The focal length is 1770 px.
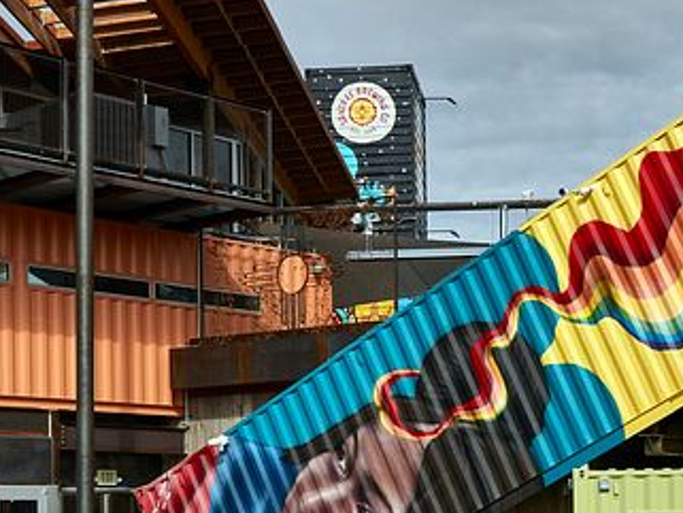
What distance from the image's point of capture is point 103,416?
79.9 feet

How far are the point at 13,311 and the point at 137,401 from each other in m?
2.20

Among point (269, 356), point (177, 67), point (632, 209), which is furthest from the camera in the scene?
point (177, 67)

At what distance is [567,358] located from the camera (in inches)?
775

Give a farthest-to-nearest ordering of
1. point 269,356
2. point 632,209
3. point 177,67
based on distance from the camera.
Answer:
point 177,67, point 269,356, point 632,209

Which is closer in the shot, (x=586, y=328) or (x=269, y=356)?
(x=586, y=328)

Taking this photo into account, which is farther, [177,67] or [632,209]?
[177,67]

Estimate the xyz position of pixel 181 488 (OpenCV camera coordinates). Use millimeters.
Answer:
(-1893, 2783, 21617)

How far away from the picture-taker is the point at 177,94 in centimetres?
2454

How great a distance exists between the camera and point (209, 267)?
26.6 m

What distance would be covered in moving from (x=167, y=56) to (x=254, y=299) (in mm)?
4055

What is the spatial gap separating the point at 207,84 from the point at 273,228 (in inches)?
222

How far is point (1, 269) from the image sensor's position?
77.5ft

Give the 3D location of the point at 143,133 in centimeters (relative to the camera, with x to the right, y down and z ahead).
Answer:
(-256, -161, 2366)

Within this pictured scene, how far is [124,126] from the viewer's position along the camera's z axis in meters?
23.7

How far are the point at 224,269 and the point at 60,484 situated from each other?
14.7ft

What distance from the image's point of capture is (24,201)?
2387 centimetres

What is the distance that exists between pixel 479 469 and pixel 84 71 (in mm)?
6240

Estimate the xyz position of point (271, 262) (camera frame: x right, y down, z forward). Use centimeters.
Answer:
(-107, 10, 2771)

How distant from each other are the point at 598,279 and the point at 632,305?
48 cm

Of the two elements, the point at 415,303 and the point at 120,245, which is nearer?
the point at 415,303

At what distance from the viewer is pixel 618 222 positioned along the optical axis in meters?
19.4

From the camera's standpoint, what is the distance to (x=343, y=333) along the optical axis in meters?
22.4
